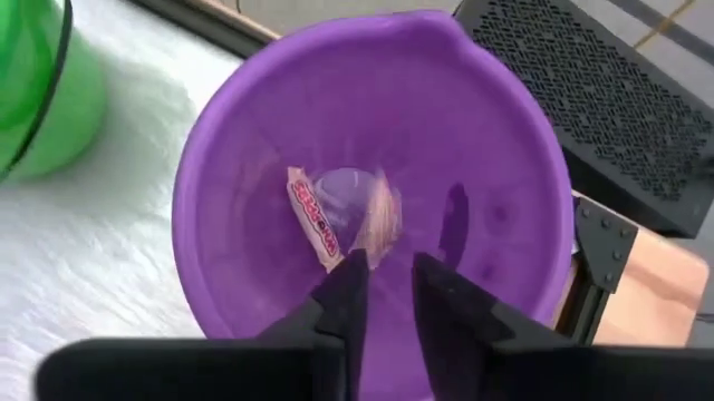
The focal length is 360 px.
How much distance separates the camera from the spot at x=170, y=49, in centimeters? roughly 26.2 cm
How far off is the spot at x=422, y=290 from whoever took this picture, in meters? roughly 0.092 m
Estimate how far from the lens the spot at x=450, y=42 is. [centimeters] roughly 15.3 cm
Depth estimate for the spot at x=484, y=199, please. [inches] roughly 8.1 in
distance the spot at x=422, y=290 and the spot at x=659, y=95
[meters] roughly 0.832 m
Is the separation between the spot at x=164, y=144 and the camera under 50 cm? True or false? true
